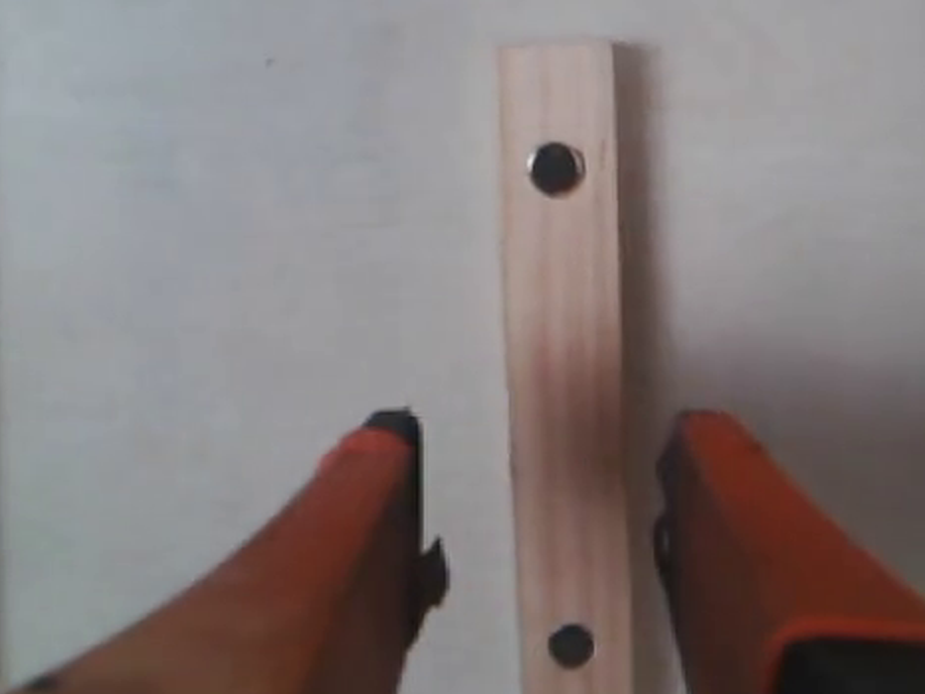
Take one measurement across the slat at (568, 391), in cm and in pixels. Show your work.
Actual size ~ 1.6 cm
Edge pixels: (509, 393), (620, 390)
Size in the image = sqrt((620 - 509)**2 + (393 - 390)**2) = 111 px
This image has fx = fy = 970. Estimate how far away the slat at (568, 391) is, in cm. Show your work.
Depth = focal length * actual size / size in the image = 970 * 1.6 / 111 = 14.0 cm
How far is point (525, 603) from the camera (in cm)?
14.8
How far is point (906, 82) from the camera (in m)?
0.15
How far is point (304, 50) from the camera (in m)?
0.15
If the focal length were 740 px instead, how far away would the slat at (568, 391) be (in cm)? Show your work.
Depth = focal length * actual size / size in the image = 740 * 1.6 / 111 = 10.7 cm
